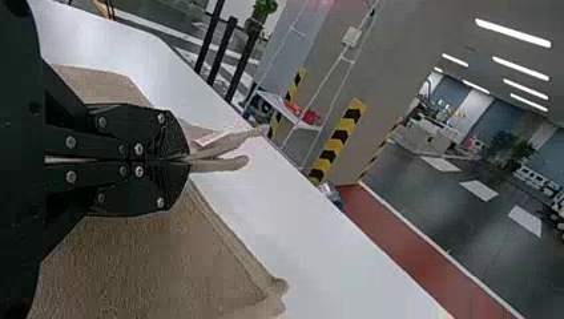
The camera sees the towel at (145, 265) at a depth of 0.22 m.
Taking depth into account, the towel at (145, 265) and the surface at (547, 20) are 5.65 m apart.
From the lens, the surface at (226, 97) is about 2.37 m away.
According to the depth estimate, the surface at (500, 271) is 2.77 m from the camera.
